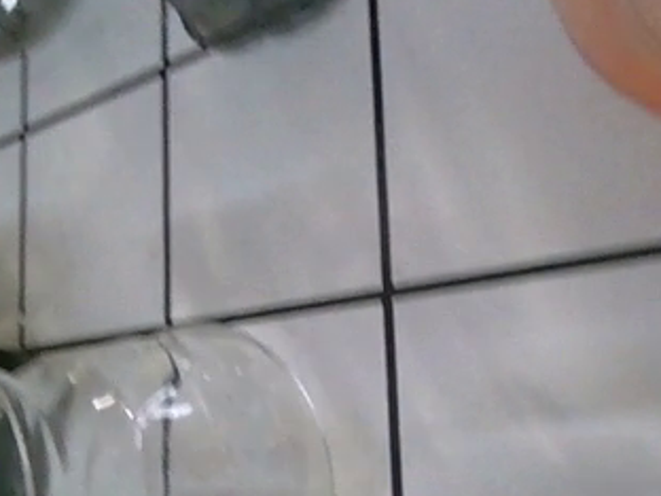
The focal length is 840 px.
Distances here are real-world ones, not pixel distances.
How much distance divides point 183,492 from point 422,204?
13.3cm

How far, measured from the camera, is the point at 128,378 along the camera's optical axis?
1.042ft

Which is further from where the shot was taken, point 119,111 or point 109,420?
point 119,111

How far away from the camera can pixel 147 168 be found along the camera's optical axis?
1.070ft

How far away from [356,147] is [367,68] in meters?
0.024

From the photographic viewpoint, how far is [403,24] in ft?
0.833

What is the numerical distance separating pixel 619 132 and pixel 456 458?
94mm

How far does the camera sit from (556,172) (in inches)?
8.43

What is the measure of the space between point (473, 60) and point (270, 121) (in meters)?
0.079

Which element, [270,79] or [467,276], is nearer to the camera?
[467,276]

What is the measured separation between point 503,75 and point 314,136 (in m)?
0.068

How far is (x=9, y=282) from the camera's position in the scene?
1.254 ft

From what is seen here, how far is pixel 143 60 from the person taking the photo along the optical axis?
0.337 metres

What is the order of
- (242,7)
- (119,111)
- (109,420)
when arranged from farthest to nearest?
1. (119,111)
2. (109,420)
3. (242,7)

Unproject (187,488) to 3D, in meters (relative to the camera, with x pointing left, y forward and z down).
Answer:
(0.049, 0.287, 0.083)

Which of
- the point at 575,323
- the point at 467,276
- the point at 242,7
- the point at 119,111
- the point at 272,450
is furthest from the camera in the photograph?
the point at 119,111

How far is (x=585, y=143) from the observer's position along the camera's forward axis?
0.210 meters

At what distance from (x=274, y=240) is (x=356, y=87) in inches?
2.20

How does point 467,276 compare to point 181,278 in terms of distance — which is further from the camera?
point 181,278

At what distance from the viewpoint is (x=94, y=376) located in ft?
1.088

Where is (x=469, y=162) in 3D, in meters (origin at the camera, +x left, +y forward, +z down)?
(-0.039, 0.232, -0.023)

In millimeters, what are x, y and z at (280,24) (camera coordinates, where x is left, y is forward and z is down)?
(16, 284, -74)

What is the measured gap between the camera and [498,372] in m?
0.217
